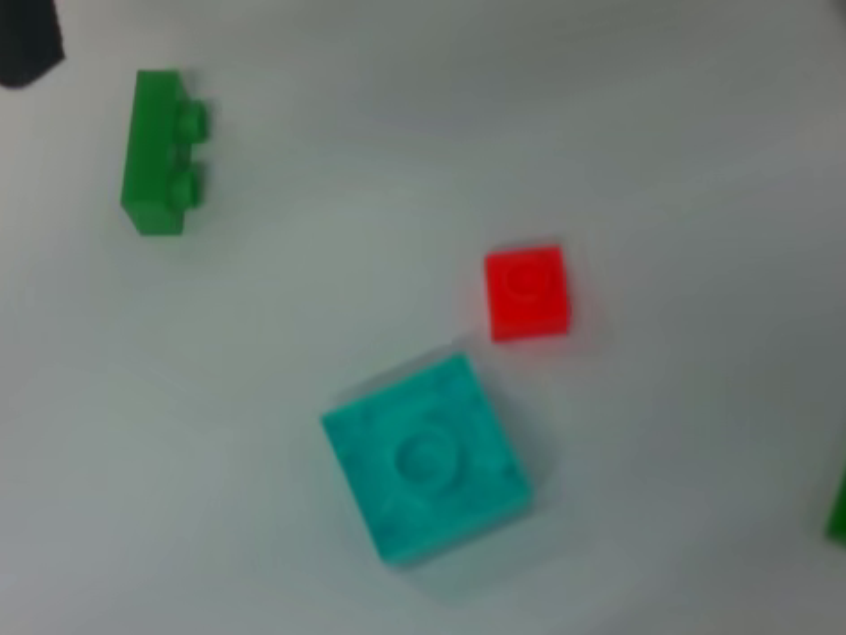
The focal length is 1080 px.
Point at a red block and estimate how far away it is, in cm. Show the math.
Pixel: (529, 304)
Endpoints: (523, 250), (532, 334)
Size in pixels = sqrt((532 - 523)^2 + (334 - 250)^2) = 84 px
Actual size ≈ 1.7 cm
Distance from the camera = focal length * actual size / size in pixels = 1080 * 1.7 / 84 = 21.9 cm
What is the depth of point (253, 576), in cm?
22.3
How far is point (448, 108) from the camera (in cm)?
24.6
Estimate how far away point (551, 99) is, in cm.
24.2
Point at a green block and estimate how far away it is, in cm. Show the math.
Pixel: (171, 121)
Endpoints: (158, 233), (173, 71)
Size in pixels = sqrt((173 - 158)^2 + (233 - 71)^2) = 163 px
Actual size ≈ 3.6 cm
Distance from the camera = focal length * actual size / size in pixels = 1080 * 3.6 / 163 = 23.9 cm
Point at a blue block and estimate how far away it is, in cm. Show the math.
Pixel: (434, 474)
Endpoints: (392, 384), (462, 537)
Size in pixels = sqrt((462 - 392)^2 + (537 - 384)^2) = 168 px
Actual size ≈ 3.4 cm
Distance from the camera = focal length * actual size / size in pixels = 1080 * 3.4 / 168 = 21.9 cm
